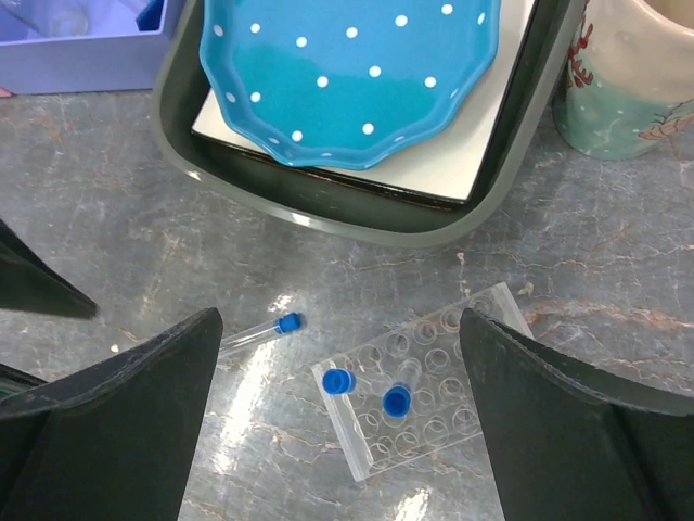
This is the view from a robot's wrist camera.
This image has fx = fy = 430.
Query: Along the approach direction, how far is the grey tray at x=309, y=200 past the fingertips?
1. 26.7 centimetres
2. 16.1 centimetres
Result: 2.
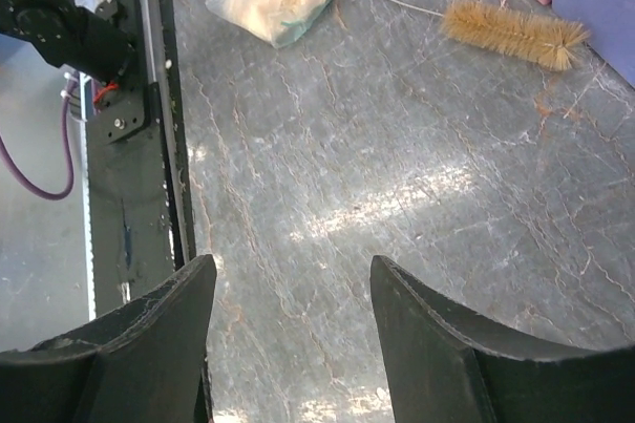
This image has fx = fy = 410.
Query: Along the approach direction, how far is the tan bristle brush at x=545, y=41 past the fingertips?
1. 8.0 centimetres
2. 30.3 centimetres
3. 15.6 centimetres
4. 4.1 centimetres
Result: 3.
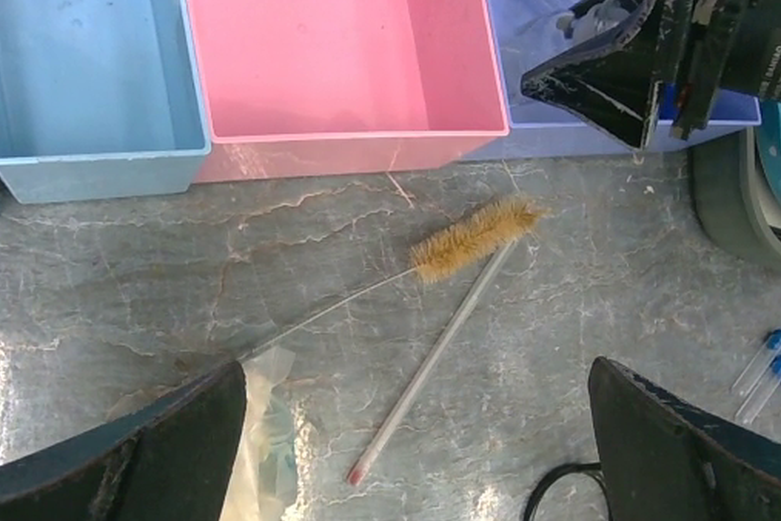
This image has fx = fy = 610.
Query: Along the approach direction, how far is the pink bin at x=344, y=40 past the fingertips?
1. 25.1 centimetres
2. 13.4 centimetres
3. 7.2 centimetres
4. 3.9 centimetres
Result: 1.
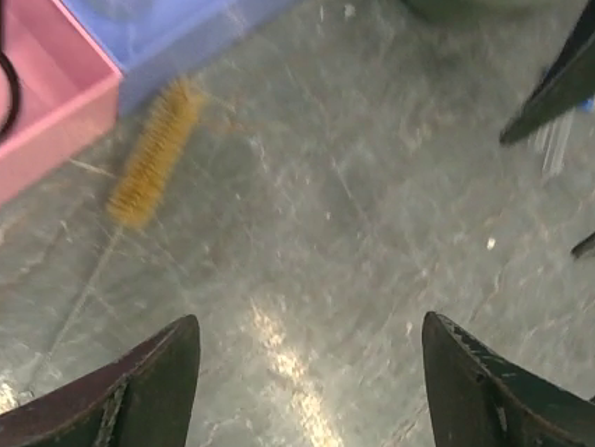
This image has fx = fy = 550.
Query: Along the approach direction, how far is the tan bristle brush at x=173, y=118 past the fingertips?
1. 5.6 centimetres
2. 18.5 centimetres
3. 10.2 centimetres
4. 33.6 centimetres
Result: 2.
